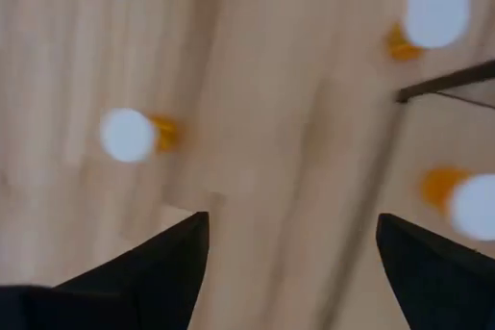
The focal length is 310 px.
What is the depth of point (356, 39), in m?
0.296
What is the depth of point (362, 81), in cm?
30.2
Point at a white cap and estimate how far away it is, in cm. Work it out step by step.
Position in the image: (487, 203)
Edge pixels: (489, 174), (489, 240)
Size in pixels = 240 - 174 = 66 px
Real size ≈ 4.5 cm
Depth = focal length * real size / size in pixels = 310 * 4.5 / 66 = 21.1 cm
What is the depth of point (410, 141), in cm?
26.7
